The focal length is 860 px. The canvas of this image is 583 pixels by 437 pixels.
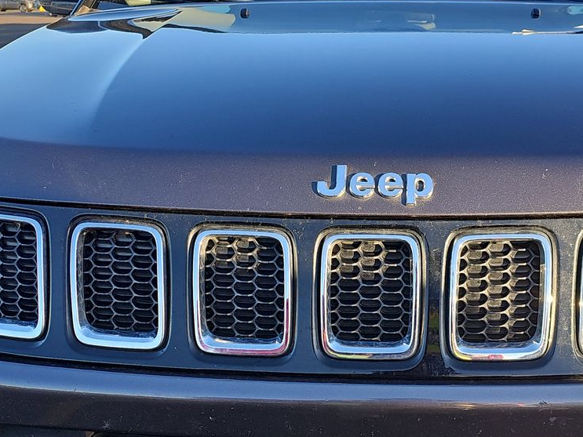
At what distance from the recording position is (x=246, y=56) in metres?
1.68

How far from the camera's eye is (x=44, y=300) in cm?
130

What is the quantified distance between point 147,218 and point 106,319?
17 centimetres

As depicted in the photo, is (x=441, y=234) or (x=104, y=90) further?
(x=104, y=90)

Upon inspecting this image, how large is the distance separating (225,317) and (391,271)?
25cm

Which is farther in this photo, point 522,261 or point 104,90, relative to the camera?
point 104,90

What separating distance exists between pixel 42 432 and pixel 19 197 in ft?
1.17

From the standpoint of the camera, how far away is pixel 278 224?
4.07ft

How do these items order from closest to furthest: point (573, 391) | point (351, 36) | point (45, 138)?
1. point (573, 391)
2. point (45, 138)
3. point (351, 36)

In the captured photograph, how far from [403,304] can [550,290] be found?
21cm

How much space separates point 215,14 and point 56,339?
1123 millimetres

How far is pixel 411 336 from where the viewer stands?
1.22 meters

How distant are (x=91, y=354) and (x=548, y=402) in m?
0.67

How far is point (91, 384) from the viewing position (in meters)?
1.25

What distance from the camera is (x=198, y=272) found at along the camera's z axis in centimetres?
126

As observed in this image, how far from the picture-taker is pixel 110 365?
1.28 m

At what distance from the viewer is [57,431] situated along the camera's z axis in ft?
4.28

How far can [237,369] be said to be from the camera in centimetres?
125

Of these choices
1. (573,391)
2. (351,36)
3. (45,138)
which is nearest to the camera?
(573,391)

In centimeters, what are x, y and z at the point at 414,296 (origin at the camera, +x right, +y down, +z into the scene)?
(18, 11, 121)

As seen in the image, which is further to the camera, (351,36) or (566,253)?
(351,36)

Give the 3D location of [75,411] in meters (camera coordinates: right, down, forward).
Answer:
(-0.31, 0.28, 1.26)

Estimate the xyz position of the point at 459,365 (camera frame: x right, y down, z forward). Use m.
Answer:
(0.24, 0.21, 1.21)
